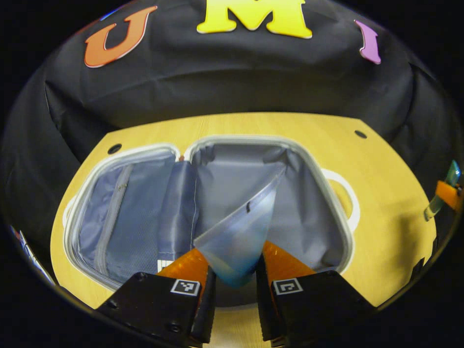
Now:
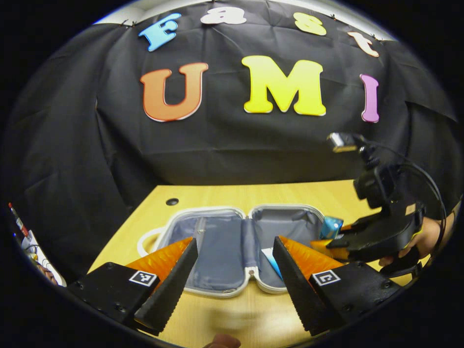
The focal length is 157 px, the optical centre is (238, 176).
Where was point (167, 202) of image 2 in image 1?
[109, 150]
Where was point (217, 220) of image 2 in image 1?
[147, 166]
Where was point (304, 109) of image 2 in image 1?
[282, 29]
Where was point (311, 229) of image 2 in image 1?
[293, 180]
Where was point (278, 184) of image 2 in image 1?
[249, 115]
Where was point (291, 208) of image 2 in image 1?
[260, 142]
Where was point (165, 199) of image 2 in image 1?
[109, 147]
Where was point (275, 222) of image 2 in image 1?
[235, 165]
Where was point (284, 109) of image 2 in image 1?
[252, 27]
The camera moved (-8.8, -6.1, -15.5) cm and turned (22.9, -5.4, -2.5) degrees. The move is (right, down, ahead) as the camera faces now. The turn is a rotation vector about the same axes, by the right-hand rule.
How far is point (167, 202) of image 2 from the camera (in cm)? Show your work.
In image 1: (109, 150)
Lens distortion: too large to triangulate
Estimated depth ≈ 57.4 cm
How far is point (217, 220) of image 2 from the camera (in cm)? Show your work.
In image 1: (147, 166)
Lens distortion: too large to triangulate
Estimated depth ≈ 41.1 cm
